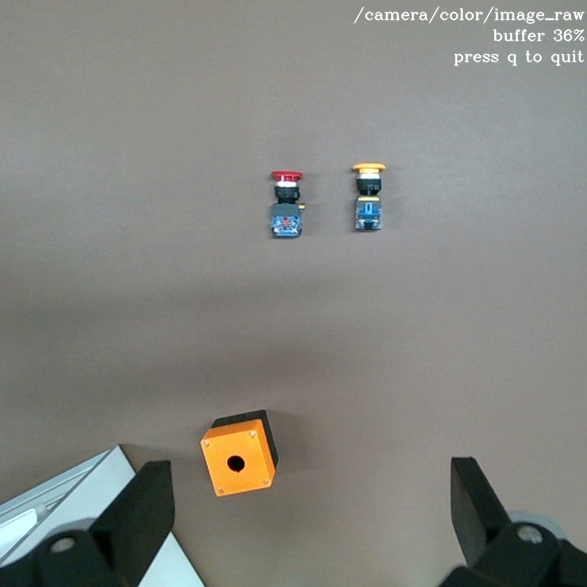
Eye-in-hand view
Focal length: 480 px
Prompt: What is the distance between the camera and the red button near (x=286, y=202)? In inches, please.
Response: 22 in

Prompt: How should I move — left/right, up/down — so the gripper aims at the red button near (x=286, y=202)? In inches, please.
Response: Left 2 in and up 5 in

